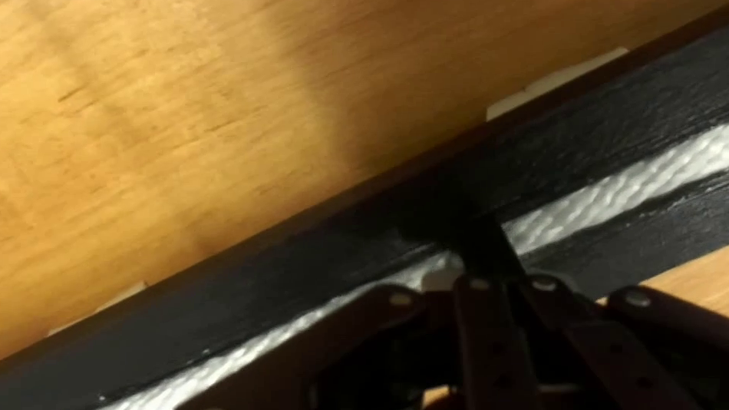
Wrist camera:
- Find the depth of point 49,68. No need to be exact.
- From where the picture was taken, point 49,68 is about 0.20 meters away.
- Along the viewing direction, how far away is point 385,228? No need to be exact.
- The estimated depth of point 385,228 from the camera is 0.17 meters.
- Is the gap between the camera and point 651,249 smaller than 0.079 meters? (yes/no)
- no
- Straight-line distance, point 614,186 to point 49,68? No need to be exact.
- The direct distance between point 614,186 and point 49,68 works out to 0.19 meters.
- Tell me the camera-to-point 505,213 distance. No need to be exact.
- The distance from the camera to point 505,213 is 0.17 meters.
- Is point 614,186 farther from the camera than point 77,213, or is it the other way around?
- Comparing point 614,186 with point 77,213, the object at greater depth is point 77,213.
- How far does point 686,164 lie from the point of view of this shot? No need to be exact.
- Relative to the camera, point 686,164 sits at a depth of 0.16 meters.
